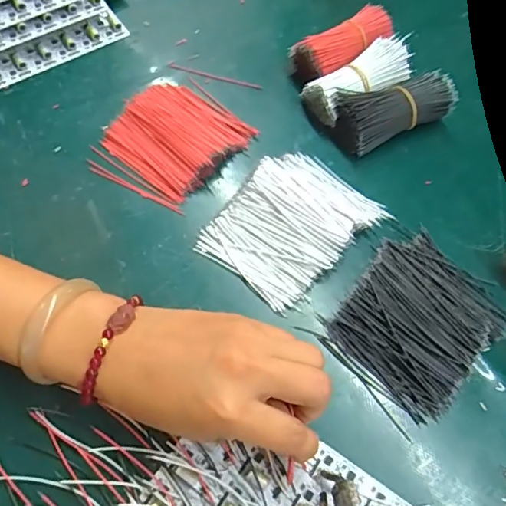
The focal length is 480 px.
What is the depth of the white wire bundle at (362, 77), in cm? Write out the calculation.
Endpoints: (303, 103), (410, 34)
Actual size ~ 10.5 cm
Apparent size = sqrt((410 - 303)**2 + (103 - 34)**2) = 127 px
Depth = focal length * actual size / apparent size = 480 * 10.5 / 127 = 39.7 cm
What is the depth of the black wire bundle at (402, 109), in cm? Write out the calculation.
Endpoints: (330, 133), (450, 76)
Actual size ~ 10.6 cm
Apparent size = sqrt((450 - 330)**2 + (133 - 76)**2) = 133 px
Depth = focal length * actual size / apparent size = 480 * 10.6 / 133 = 38.3 cm
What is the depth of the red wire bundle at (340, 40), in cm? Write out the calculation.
Endpoints: (292, 69), (390, 16)
Actual size ~ 9.6 cm
Apparent size = sqrt((390 - 292)**2 + (69 - 16)**2) = 111 px
Depth = focal length * actual size / apparent size = 480 * 9.6 / 111 = 41.5 cm
